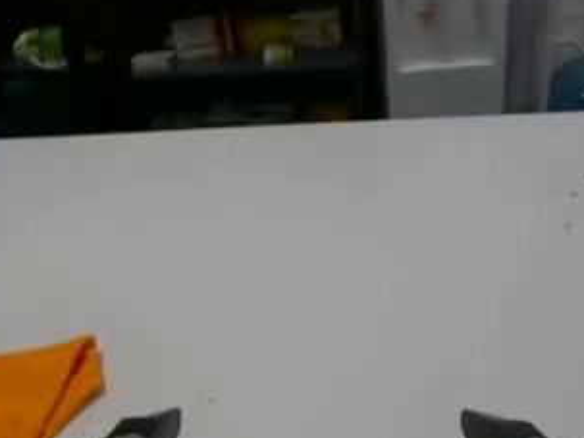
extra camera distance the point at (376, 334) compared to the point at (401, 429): 63 millimetres.
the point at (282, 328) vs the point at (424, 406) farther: The point at (282, 328).
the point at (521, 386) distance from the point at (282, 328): 153 millimetres.
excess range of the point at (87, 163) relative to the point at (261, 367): 290 millimetres.
